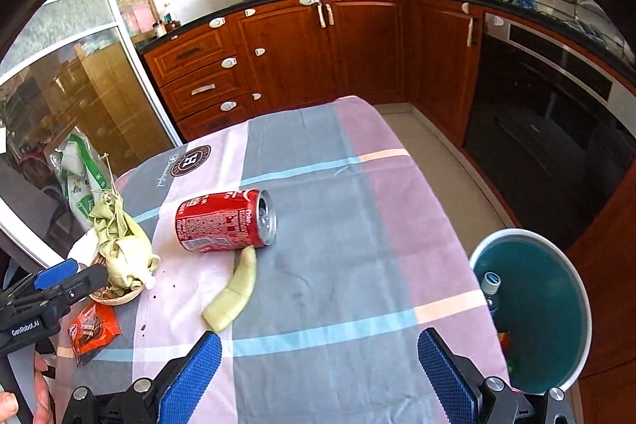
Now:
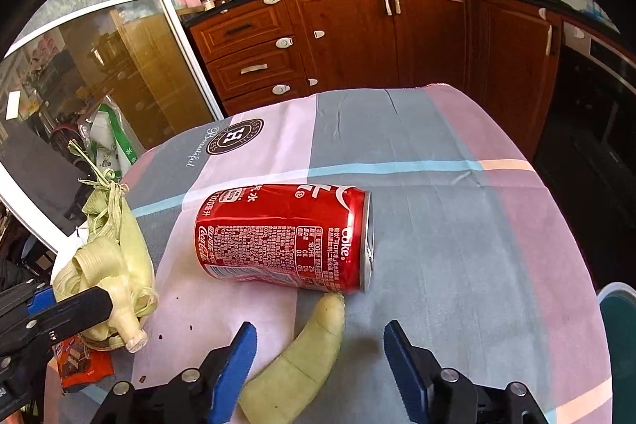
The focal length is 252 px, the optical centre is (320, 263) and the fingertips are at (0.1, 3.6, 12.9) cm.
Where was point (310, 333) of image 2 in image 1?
[240, 271]
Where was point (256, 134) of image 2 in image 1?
[206, 158]
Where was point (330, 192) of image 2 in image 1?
[241, 193]
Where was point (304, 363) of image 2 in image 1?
[238, 287]
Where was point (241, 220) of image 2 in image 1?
[199, 213]
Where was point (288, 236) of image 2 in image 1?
[221, 218]
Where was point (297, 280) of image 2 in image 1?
[230, 242]
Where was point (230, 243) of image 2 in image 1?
[194, 226]
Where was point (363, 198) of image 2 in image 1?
[256, 194]
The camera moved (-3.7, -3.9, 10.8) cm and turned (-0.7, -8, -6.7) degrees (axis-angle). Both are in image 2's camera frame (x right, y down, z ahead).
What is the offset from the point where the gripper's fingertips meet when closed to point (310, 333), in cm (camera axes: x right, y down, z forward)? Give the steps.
Match in image 1: (240, 271)
Lens distortion: small
Without the rotation = (240, 271) rotated by (0.7, 8, 6.7) degrees = (277, 261)
Shift in y = 261 - 333 = -72 px
Pixels from centre = 261 - 263 = -2 px
Depth = (focal length * move down - pixels from centre * move ahead) / shift = (252 * (-3.9) - (-2) * 10.8) / (-72) = (-982.8 - (-21.6)) / (-72) = -961.2 / (-72) = 13.4 cm
Right of the camera = (x - centre x) * depth / focal length = (310 - 320) * 13.4 / 252 = -0.5 cm
Down from the camera = (y - centre y) * depth / focal length = (333 - 263) * 13.4 / 252 = 3.7 cm
Offset = (right, down, depth) - fingertips = (-0.5, 3.7, 13.4) - (0.1, 3.6, 12.9) = (-0.6, 0.1, 0.5) cm
Between the fingers? yes
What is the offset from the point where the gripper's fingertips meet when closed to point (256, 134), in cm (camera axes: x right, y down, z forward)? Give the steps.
Match in image 1: (206, 158)
Lens distortion: too large to triangulate
Estimated depth ~ 27.3 cm
Right of the camera ~ -7.8 cm
Down from the camera ~ -15.7 cm
Offset = (right, down, depth) - fingertips = (-7.8, -15.7, 27.3) - (0.1, 3.6, 12.9) = (-7.9, -19.3, 14.4) cm
Between the fingers? no
